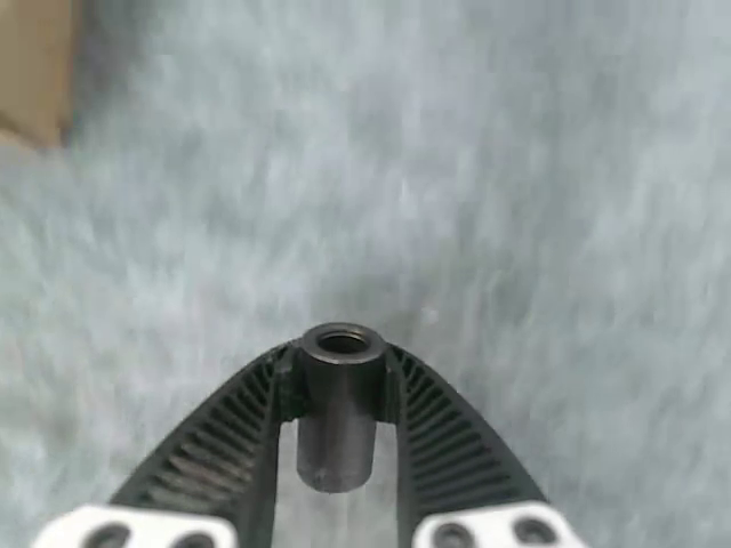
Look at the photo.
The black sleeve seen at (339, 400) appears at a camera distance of 4 in.
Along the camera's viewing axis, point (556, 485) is 6 in out.
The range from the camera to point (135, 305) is 6 in.
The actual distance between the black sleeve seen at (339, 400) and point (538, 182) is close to 4 in.
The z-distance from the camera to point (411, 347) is 6 in.
